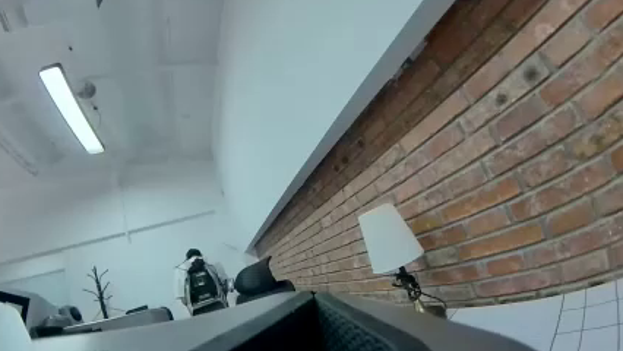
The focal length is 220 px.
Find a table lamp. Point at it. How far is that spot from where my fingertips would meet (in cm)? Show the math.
Where the fingertips would meet: at (297, 291), depth ≈ 10.7 cm
Table lamp: at (392, 247), depth ≈ 56.7 cm
Ahead = object depth - fingertip depth = 56.7 - 10.7 = 46.0 cm
Right of the fingertips ≈ 22.6 cm
Down from the fingertips ≈ 11.0 cm
Straight-line distance = √(ahead² + right² + down²) = √(46.0² + 22.6² + 11.0²) = 52.4 cm
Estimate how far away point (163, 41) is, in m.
1.562
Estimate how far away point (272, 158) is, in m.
1.204
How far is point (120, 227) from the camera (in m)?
2.454
